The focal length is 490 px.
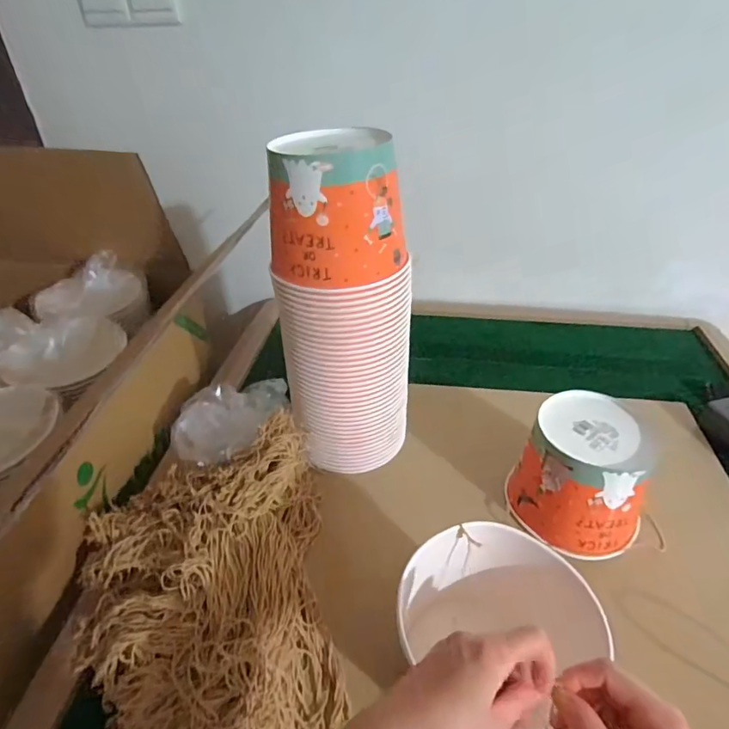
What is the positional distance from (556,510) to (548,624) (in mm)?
158

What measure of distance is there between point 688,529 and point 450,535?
0.35m

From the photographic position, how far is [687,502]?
0.63 metres

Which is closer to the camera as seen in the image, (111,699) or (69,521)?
(111,699)

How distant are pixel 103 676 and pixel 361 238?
485 millimetres

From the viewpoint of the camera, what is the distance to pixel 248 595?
1.589 feet

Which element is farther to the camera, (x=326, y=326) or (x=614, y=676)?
(x=326, y=326)

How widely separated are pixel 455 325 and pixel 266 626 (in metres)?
0.69

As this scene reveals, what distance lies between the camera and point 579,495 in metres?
0.54

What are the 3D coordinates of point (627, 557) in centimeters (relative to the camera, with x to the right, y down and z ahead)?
(30.9, 22.7, 57.4)

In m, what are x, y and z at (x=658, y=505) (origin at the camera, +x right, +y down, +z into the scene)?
(0.373, 0.180, 0.621)

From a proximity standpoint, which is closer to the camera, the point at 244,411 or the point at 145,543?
the point at 145,543

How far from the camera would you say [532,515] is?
0.59 metres

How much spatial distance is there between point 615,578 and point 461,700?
1.152 ft

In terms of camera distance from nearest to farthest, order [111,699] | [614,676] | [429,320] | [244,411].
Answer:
[614,676] < [111,699] < [244,411] < [429,320]

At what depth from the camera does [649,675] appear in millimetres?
492

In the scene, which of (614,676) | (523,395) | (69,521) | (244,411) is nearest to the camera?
(614,676)

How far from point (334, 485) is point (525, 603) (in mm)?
279

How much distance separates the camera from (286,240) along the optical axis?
20.19 inches

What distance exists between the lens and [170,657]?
0.46 meters

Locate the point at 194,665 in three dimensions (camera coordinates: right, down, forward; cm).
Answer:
(-15.4, 27.4, 44.5)

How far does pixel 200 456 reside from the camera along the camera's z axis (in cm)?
65.6

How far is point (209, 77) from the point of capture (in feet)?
3.07
